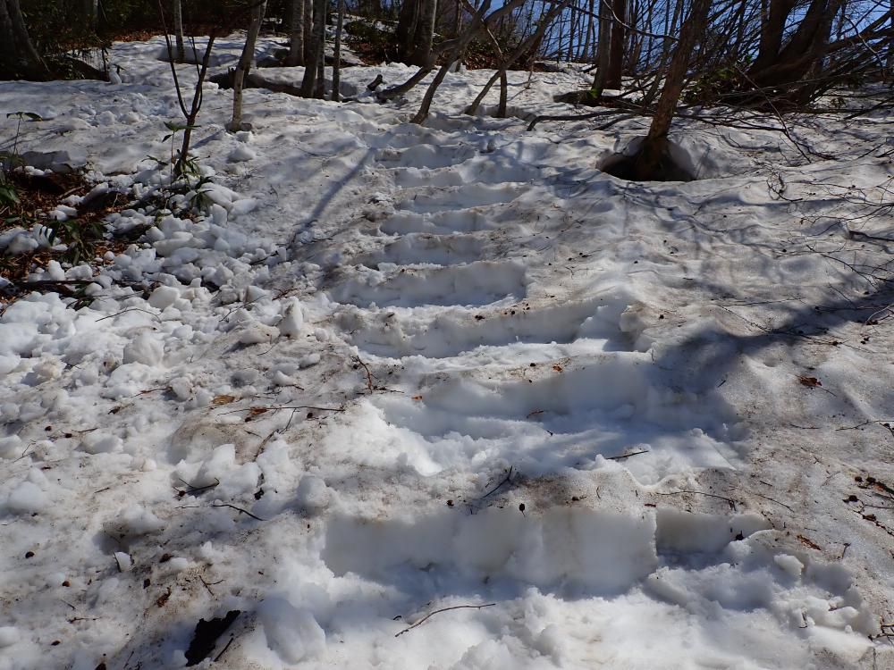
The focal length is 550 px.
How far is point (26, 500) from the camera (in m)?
1.865
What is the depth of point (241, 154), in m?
4.824
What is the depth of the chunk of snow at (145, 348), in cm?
272.1
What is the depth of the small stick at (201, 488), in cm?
198.4
